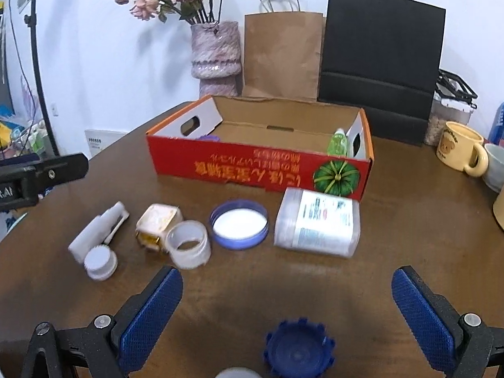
Jaw opening for the white labelled plastic canister at (317, 222)? Roughly is fine. -> Roughly 83 millimeters.
I'm wondering how far the blue-rimmed round lid at (239, 224) is from the white labelled plastic canister at (317, 222). Roughly is fine. -> Roughly 97 millimeters in a straight line.
Need depth of the white labelled plastic canister at (317, 222) from the camera. Roughly is fine. -> 240 millimeters, roughly.
What's the camera depth reading for the dark blue notched cap at (299, 354)? Roughly is fine. -> It's 169 millimeters away.
